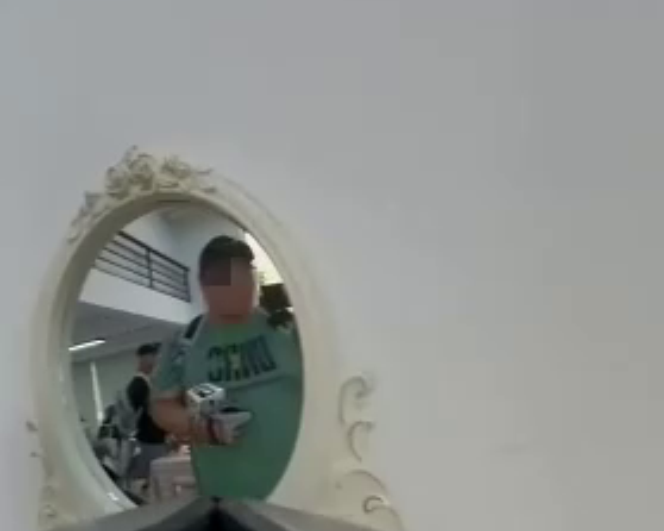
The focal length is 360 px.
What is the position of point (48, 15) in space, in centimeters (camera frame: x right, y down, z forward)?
(-74.1, -78.1, 74.2)

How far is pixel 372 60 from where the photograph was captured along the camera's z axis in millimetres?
608

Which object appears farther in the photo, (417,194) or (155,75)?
(155,75)

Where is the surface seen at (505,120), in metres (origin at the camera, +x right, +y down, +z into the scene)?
(0.283, -0.232, 0.578)

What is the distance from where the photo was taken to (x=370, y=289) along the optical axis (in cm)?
51.3

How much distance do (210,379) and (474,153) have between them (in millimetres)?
533

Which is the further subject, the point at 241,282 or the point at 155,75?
the point at 155,75

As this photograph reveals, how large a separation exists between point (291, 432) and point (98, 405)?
354 mm

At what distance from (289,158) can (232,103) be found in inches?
6.15

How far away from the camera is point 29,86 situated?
66.3 cm

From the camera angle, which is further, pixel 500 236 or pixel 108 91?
pixel 108 91

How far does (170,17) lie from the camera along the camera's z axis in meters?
0.669

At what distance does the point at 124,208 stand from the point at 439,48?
2.010ft

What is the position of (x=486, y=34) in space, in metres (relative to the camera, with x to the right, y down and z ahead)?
(0.296, -0.414, 0.623)

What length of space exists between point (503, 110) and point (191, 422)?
70.8cm

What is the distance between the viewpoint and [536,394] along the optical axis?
1.579 ft

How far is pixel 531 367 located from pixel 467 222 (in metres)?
0.219

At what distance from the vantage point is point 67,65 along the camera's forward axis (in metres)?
0.664

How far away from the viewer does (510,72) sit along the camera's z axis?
0.602m

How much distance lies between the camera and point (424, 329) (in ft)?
1.640

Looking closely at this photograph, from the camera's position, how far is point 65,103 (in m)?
0.632
